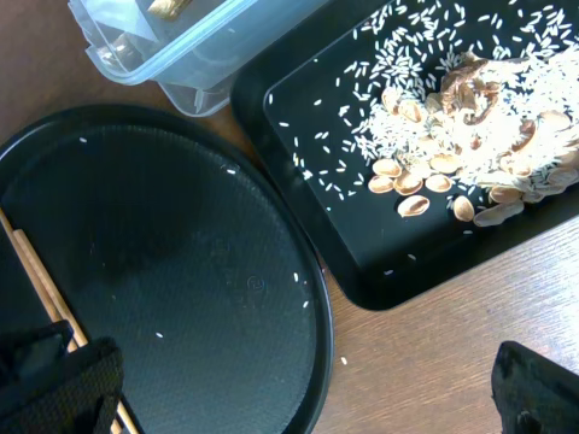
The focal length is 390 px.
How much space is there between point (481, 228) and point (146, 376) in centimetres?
31.5

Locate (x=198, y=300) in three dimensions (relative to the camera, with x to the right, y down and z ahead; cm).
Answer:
(-7.7, 7.1, 33.7)

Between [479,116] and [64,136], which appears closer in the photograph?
[479,116]

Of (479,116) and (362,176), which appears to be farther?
(362,176)

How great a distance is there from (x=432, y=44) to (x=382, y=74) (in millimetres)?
37

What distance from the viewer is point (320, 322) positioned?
1.000ft

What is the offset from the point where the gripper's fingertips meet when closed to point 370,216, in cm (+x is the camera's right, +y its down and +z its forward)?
(5.7, -3.5, 19.4)

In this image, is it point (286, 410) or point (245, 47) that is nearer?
point (245, 47)

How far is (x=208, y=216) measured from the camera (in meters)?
0.32

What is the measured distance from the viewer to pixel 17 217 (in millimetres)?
373

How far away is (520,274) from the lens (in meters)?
0.27

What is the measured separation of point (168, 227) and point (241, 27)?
6.79 inches

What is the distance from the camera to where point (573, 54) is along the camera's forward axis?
239 mm

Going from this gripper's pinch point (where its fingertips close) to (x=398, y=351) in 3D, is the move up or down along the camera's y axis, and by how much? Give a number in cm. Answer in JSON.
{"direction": "down", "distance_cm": 7.1}

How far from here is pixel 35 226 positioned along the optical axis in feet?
1.21

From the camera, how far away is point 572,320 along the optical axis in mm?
267

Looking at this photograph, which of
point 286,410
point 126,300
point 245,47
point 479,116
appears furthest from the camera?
point 126,300

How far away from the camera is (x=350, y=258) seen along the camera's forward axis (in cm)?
29.6

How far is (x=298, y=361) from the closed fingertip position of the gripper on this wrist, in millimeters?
242

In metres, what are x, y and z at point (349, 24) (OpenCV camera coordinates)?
(0.042, -0.133, 0.268)

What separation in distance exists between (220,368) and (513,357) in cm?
29.7

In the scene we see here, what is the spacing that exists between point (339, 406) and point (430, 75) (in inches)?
10.56

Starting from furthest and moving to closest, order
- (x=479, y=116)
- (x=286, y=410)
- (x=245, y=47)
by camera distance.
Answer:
(x=286, y=410) > (x=245, y=47) > (x=479, y=116)

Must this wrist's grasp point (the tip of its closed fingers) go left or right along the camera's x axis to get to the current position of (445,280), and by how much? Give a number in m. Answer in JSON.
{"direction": "right", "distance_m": 0.102}

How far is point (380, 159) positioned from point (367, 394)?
0.624ft

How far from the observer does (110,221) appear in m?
0.35

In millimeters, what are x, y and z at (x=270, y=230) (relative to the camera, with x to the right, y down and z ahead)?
(-14, 11, 310)
